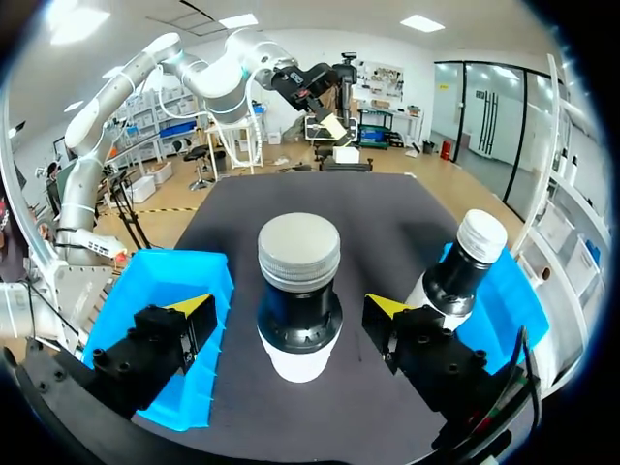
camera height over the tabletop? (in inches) about 10.1 in
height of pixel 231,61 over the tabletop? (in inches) about 13.8 in
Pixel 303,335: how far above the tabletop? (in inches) about 5.4 in
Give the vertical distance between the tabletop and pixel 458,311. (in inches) about 5.2 in
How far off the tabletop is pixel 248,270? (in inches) about 0.0 in
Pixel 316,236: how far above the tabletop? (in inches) about 7.7 in
